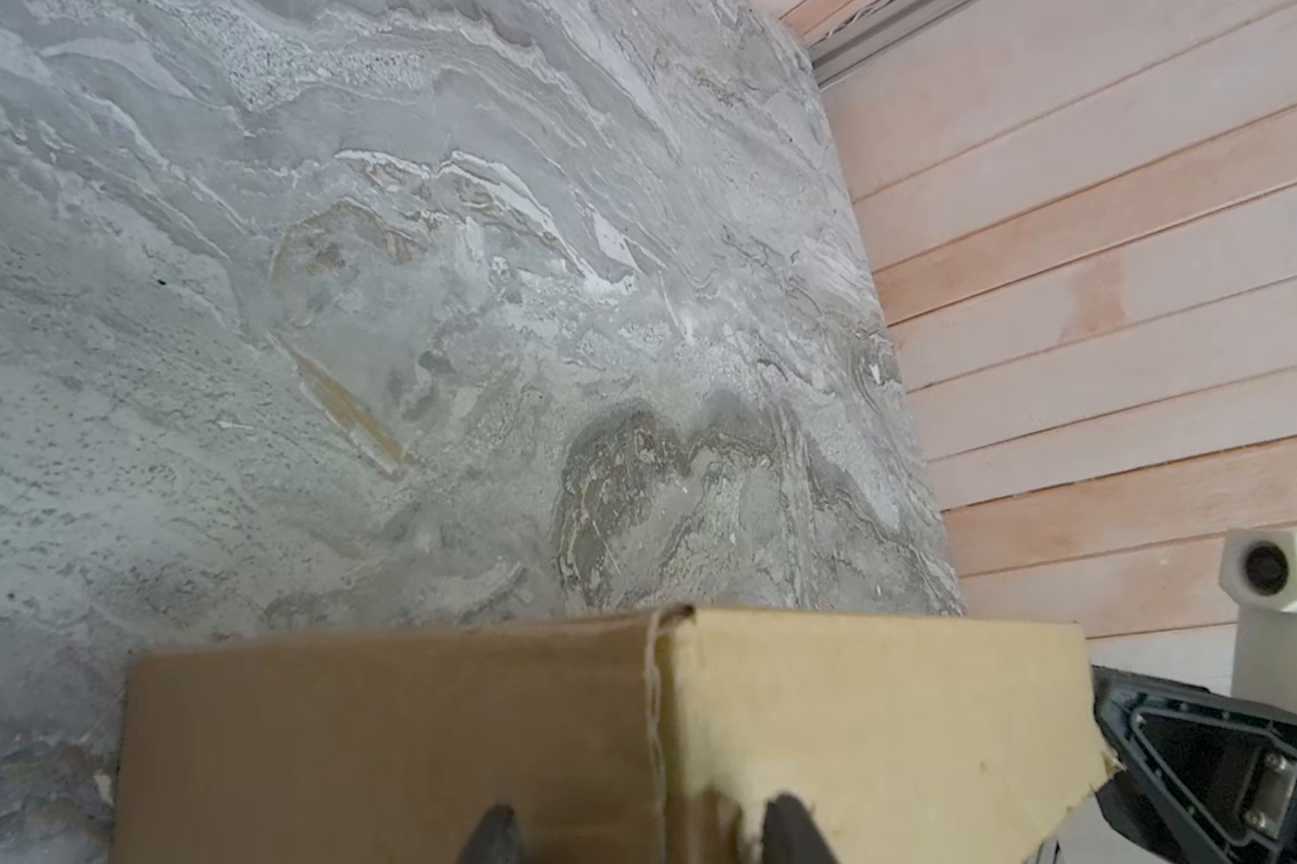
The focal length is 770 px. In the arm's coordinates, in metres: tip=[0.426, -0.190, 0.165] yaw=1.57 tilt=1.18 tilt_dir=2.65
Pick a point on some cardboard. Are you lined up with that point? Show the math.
Cardboard: at (341, 847)
Spot straight below the gripper: (635, 849)
Gap right in the picture ≈ -0.003 m
Gap up in the picture ≈ 0.001 m
Picture right, in the arm's axes = (cos(yaw), sin(yaw)) = (cos(1.57), sin(1.57)) = (0.001, 1.000)
Picture up, in the arm's axes = (-sin(yaw), cos(yaw)) = (-1.000, 0.001)
Move = gap right · picture right + gap up · picture up = -0.003 · (0.001, 1.000) + 0.001 · (-1.000, 0.001) = (-0.001, -0.003) m
Target = tip + move = (0.426, -0.190) + (-0.001, -0.003) = (0.425, -0.193) m
Length of the move = √((-0.001)² + (-0.003)²) = 0.003 m
Lined up (within 0.02 m)? 0.003 < 0.02, so yes
